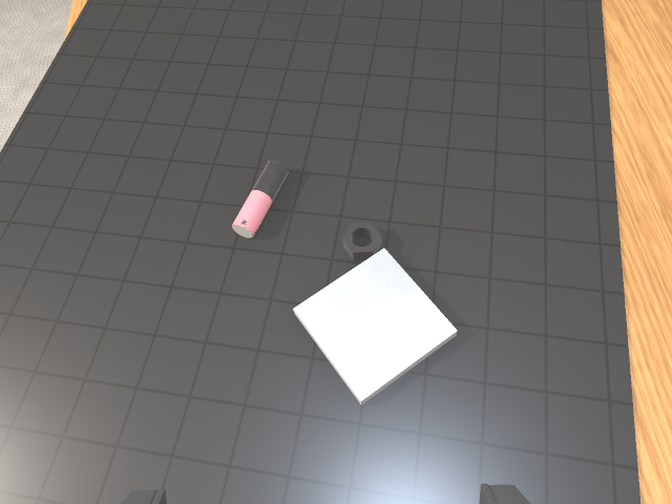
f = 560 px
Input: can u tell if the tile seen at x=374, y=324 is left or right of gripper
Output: Right
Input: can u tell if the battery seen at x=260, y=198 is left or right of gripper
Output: Left
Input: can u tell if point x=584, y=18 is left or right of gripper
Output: Right
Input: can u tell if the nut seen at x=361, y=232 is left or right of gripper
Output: Right
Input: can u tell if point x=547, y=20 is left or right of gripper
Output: Right
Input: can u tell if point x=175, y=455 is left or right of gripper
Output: Left
